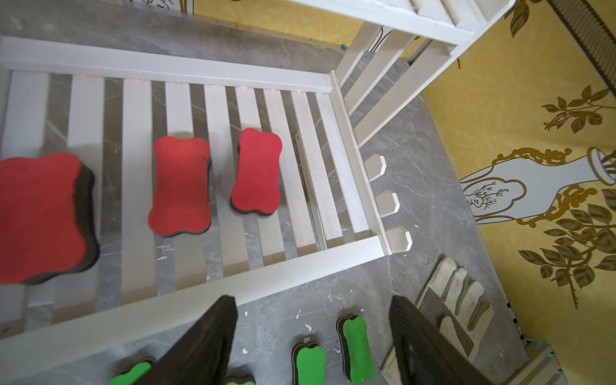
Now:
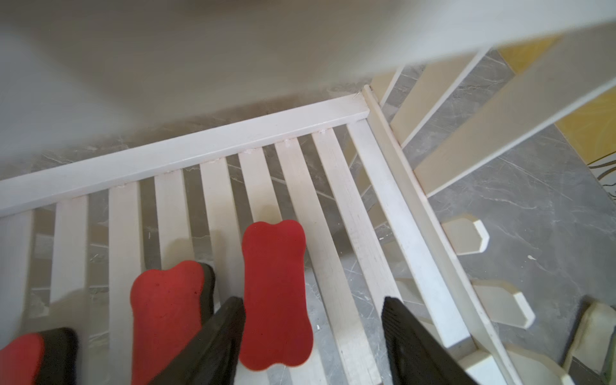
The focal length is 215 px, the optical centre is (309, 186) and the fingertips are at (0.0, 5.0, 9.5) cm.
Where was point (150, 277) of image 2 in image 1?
[170, 140]
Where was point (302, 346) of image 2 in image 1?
[272, 202]
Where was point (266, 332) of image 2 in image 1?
[250, 191]
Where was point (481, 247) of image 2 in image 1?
[381, 170]
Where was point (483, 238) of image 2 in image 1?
[383, 165]
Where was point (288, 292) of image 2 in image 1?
[267, 172]
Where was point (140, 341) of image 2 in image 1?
[161, 177]
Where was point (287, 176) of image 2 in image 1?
[270, 113]
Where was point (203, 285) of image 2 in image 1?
[208, 156]
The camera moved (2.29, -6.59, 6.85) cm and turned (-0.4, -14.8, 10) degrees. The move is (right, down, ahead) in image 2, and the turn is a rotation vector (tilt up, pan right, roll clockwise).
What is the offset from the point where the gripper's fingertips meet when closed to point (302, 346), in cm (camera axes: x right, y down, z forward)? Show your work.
Same point in image 1: (272, 202)
Lens distortion: small
Corrected for the turn = (272, 202) rotated by (0.4, 14.8, -10) degrees = (331, 202)
Disparity in y = 202 − 346 = -144 px
Pixels from centre = 202 − 186 = 16 px
Depth = (focal length × move down − pixels from centre × move ahead) ÷ disparity = (215 × (-6.59) − 16 × 6.85) ÷ (-144) = (-1416.85 − 109.6) ÷ (-144) = -1526.45 ÷ (-144) = 10.6 cm
Right of the camera ≈ -0.4 cm
Down from the camera ≈ 7.4 cm
From the fingertips = (right, down, depth) − fingertips = (-0.4, 7.4, 10.6) − (0.0, 5.0, 9.5) = (-0.4, 2.4, 1.1) cm
Between the fingers? no
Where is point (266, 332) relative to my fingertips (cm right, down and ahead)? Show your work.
Same point in image 1: (250, 191)
Lens distortion: small
Corrected for the turn = (250, 191) rotated by (0.4, 14.8, -10) degrees = (308, 194)
Disparity in y = 194 − 332 = -138 px
Pixels from centre = 194 − 186 = 8 px
Depth = (focal length × move down − pixels from centre × move ahead) ÷ disparity = (215 × (-6.59) − 8 × 6.85) ÷ (-138) = (-1416.85 − 54.8) ÷ (-138) = -1471.65 ÷ (-138) = 10.7 cm
Right of the camera ≈ -2.2 cm
Down from the camera ≈ 6.8 cm
From the fingertips = (right, down, depth) − fingertips = (-2.2, 6.8, 10.7) − (0.0, 5.0, 9.5) = (-2.2, 1.8, 1.2) cm
Between the fingers? no
